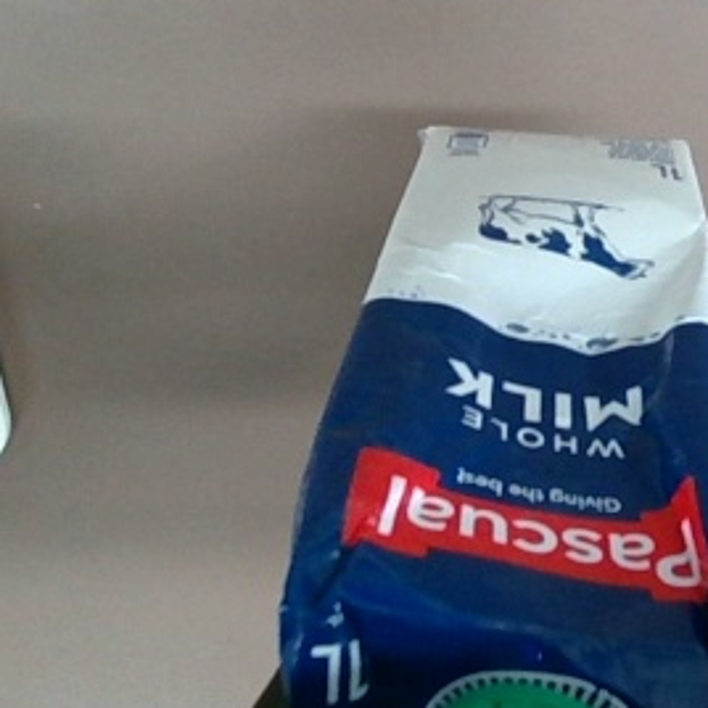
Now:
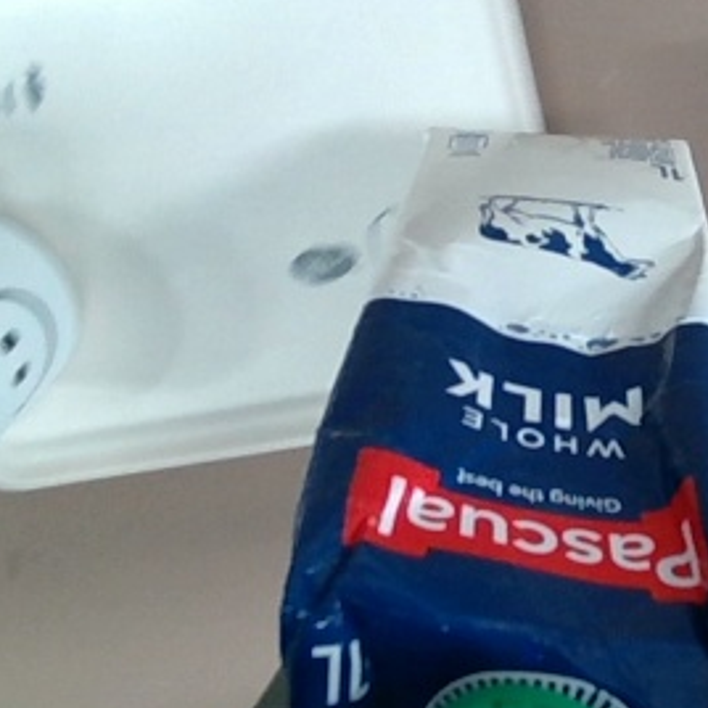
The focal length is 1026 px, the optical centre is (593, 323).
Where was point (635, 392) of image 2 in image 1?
moved
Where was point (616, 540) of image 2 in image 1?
moved
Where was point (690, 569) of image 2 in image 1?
moved
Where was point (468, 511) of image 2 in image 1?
moved
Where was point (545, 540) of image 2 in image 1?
moved
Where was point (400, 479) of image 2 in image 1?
moved
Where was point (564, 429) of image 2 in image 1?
moved
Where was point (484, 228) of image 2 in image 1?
moved
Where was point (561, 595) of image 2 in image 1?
moved
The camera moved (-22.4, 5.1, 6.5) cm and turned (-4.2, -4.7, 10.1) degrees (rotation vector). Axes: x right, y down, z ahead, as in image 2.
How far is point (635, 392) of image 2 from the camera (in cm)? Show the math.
In image 1: it moved, so can't triangulate
Depth ≈ 17.8 cm
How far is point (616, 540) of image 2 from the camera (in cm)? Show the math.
In image 1: it moved, so can't triangulate
Depth ≈ 14.4 cm
